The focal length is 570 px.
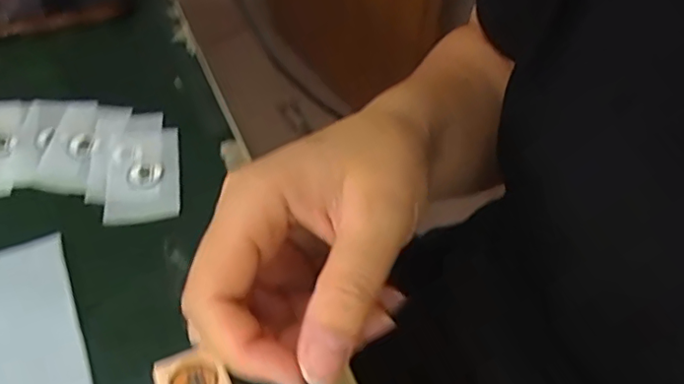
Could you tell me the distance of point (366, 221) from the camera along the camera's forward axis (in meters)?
0.19

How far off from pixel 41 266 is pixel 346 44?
52.67 inches

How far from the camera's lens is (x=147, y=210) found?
32.2cm

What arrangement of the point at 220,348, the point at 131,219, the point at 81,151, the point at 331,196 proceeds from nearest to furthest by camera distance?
the point at 220,348
the point at 331,196
the point at 131,219
the point at 81,151

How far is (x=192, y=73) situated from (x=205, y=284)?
0.858ft

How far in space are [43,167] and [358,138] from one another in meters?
0.22

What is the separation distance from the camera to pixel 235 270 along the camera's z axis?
0.19 m

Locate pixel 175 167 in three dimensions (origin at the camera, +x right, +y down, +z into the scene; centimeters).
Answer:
(-9.9, -1.4, 34.3)

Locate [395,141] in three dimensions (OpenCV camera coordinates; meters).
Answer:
(0.021, -0.020, 0.222)

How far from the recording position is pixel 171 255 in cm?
30.2

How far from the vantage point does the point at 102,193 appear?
328 mm

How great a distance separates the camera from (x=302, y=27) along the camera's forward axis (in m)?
1.60

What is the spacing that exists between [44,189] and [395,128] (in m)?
0.22

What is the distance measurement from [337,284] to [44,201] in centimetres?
21.9

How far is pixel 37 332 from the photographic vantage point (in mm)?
260

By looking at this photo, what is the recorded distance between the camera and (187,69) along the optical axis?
0.41 m

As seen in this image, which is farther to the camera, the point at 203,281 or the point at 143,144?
the point at 143,144

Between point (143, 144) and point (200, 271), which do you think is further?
point (143, 144)

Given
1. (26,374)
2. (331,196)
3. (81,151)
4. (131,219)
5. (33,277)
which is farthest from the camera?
(81,151)

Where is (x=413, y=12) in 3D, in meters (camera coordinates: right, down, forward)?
(0.190, -0.478, 1.520)

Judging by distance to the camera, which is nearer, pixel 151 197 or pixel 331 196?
pixel 331 196

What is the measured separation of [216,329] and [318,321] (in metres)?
0.03

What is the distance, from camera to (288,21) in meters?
1.62
